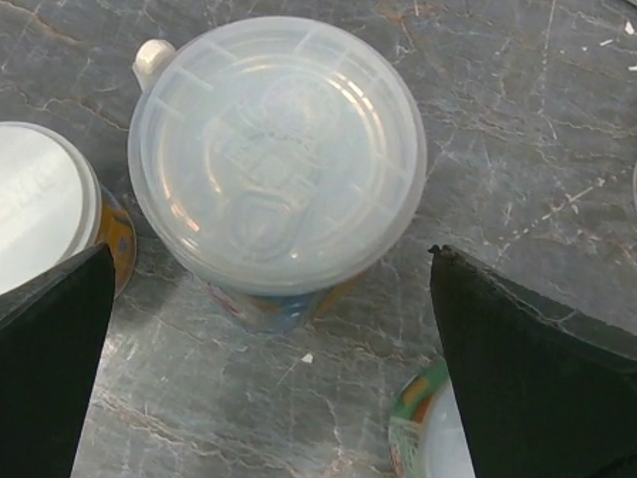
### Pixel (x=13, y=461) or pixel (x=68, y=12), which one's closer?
pixel (x=13, y=461)

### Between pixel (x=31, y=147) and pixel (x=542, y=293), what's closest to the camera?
pixel (x=31, y=147)

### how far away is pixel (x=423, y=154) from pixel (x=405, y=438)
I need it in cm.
12.8

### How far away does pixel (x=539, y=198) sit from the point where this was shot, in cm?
27.7

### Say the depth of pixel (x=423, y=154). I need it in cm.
12.4

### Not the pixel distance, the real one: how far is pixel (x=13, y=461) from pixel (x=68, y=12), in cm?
25.6

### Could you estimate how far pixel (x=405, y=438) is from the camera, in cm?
21.2

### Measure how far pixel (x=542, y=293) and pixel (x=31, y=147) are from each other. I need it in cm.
22.6

